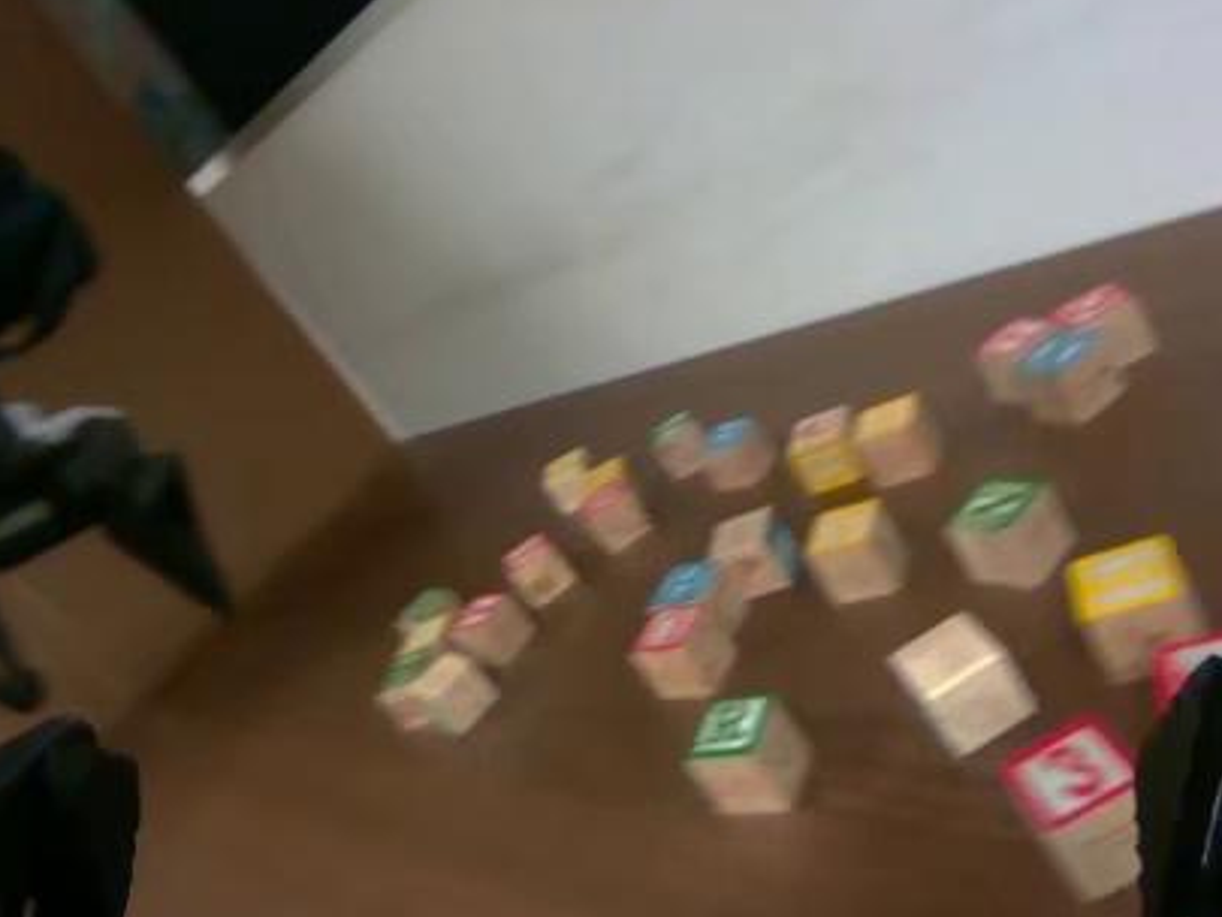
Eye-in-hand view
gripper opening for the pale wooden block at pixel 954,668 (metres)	0.03
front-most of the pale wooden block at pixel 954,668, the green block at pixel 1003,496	pale wooden block
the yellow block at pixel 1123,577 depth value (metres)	0.32
